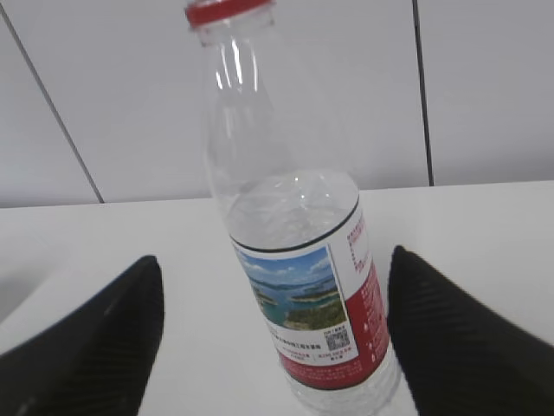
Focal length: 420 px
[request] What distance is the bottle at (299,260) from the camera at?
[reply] 6.8 inches
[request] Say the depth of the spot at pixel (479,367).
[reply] 2.8 inches
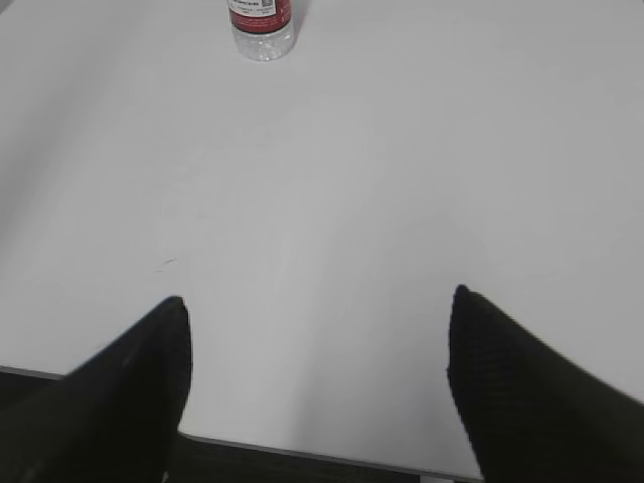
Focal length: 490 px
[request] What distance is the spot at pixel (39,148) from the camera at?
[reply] 17.9 inches
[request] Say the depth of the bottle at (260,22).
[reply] 19.1 inches
